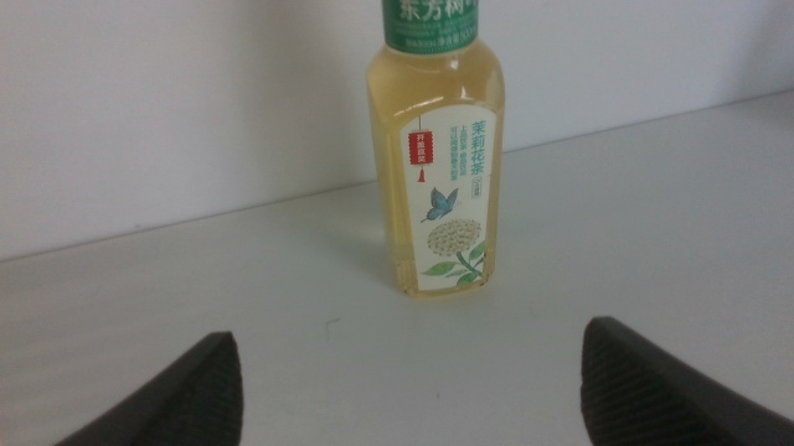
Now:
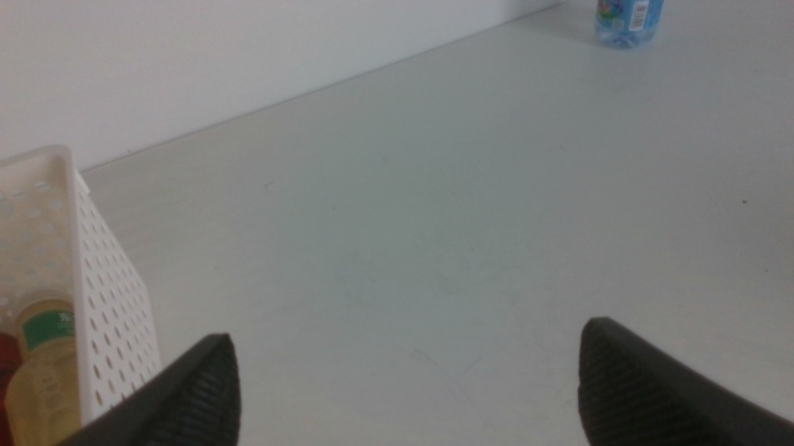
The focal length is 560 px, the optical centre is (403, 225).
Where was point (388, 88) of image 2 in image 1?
[538, 185]
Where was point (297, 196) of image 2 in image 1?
[376, 349]
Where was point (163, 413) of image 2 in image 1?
on the gripper
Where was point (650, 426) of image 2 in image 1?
on the gripper
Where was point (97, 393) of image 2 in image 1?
out of view
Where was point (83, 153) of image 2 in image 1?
[76, 214]
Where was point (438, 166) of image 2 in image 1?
hidden
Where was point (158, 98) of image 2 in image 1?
[196, 152]
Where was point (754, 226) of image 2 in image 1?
out of view
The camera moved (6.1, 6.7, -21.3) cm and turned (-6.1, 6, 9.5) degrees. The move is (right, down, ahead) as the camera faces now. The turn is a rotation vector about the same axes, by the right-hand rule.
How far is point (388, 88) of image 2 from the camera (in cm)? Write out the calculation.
In image 1: (538, 185)
Lens distortion: small
Corrected for the turn = (538, 185) rotated by (6.1, -6, -9.5) degrees = (466, 109)
Disparity in x = 466 - 388 = 78 px
Pixels from centre = 466 - 403 = 63 px
Depth = (focal length × move right - pixels from centre × move ahead) / disparity = (560 × 6.1 - 63 × (-21.3)) / 78 = (3416 - (-1341.9)) / 78 = 4757.9 / 78 = 61.0 cm
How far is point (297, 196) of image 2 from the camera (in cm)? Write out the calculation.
In image 1: (376, 349)
Lens distortion: small
Corrected for the turn = (376, 349) rotated by (6.1, -6, -9.5) degrees = (334, 296)
Disparity in y = 296 - 196 = 100 px
Pixels from centre = 296 - 225 = 71 px
Depth = (focal length × move down - pixels from centre × move ahead) / disparity = (560 × 6.7 - 71 × (-21.3)) / 100 = (3752 - (-1512.3)) / 100 = 5264.3 / 100 = 52.6 cm
